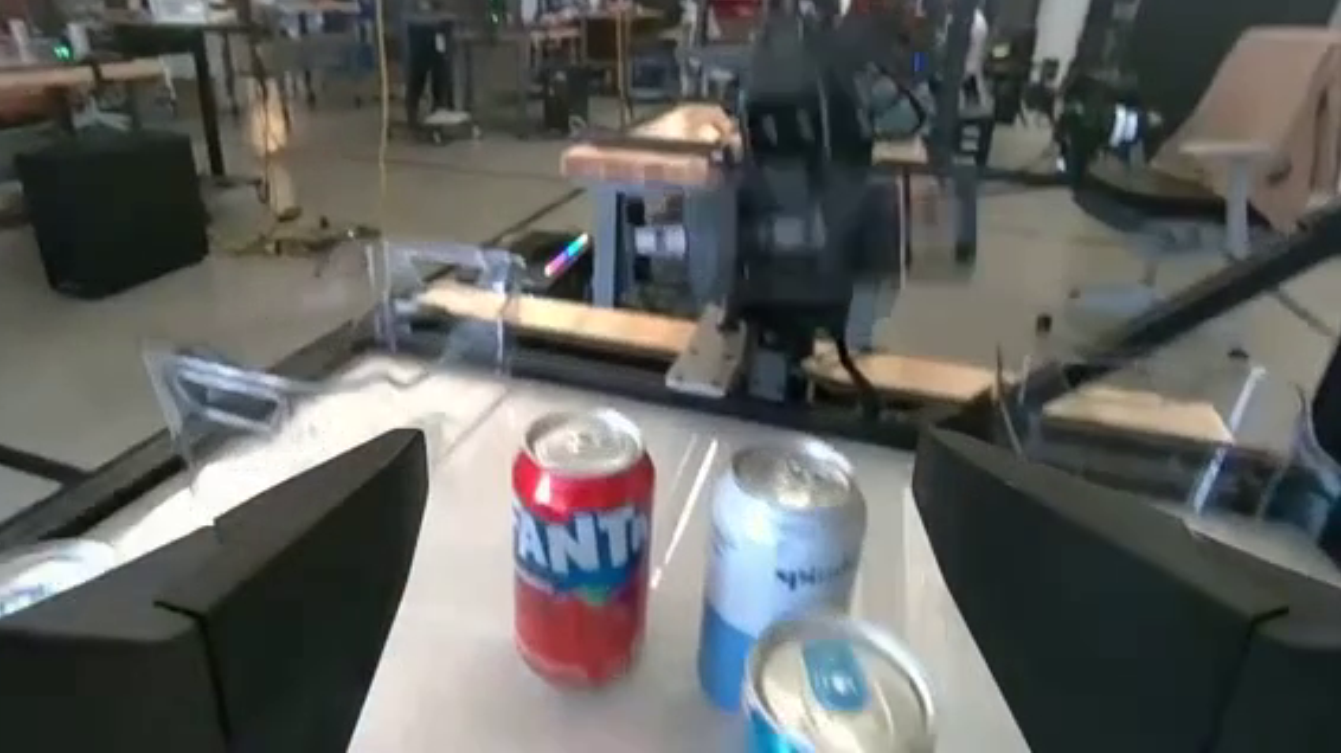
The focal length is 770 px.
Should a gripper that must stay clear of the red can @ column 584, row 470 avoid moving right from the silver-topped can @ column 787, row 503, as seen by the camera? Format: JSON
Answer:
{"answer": "no"}
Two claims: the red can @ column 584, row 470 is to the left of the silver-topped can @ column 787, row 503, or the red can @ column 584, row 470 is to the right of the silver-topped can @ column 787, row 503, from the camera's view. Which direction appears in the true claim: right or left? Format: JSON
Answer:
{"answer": "left"}
